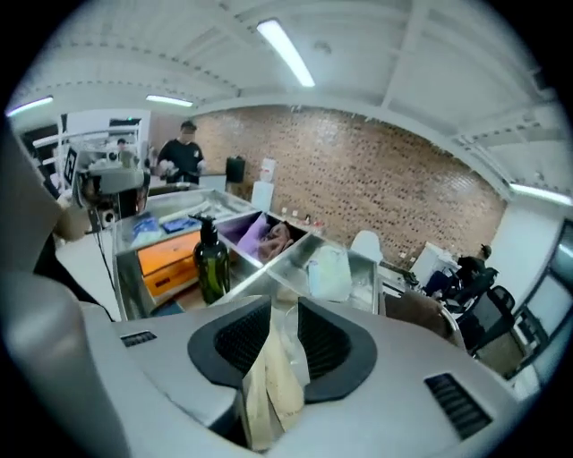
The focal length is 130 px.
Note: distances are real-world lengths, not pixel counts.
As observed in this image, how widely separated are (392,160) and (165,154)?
5408 mm

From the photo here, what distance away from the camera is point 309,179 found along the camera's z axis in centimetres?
417.0

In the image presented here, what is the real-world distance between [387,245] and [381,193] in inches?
64.88

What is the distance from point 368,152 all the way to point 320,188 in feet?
5.97

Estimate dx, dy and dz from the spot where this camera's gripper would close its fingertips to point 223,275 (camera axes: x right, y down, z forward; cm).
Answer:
(-9.6, 2.9, 13.0)

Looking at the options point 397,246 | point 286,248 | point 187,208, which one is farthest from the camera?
point 397,246

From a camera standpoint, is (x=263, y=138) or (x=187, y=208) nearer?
(x=187, y=208)

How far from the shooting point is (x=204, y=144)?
5.83m

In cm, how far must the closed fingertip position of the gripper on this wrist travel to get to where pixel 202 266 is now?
16.0

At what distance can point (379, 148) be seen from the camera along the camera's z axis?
9.849 feet

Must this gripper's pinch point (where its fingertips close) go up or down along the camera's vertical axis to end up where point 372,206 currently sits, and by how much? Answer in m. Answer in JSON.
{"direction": "up", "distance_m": 0.809}

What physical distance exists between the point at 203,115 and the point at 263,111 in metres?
4.08

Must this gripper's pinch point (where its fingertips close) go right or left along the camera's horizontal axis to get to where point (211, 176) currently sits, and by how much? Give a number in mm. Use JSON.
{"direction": "left", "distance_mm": 1142}

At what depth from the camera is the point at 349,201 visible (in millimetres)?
3838

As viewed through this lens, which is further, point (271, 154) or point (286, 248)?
point (271, 154)

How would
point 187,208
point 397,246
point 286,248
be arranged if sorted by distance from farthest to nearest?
point 397,246
point 187,208
point 286,248

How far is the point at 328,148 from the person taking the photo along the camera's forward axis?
363.4 cm

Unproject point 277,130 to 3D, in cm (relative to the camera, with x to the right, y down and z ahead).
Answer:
(-2.7, -350.9, 406.0)

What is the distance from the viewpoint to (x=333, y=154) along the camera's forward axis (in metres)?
3.62

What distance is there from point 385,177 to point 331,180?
5.289 ft

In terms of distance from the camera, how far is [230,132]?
4.93 m

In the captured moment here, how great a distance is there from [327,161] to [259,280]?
4.45m

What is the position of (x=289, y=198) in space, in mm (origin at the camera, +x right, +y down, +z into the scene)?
(375, -1155, 4627)

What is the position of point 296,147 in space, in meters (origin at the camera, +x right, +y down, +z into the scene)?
(0.589, -2.761, 4.005)

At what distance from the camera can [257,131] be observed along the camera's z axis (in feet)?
14.38

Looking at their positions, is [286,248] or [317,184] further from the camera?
[317,184]

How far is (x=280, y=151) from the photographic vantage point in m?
4.28
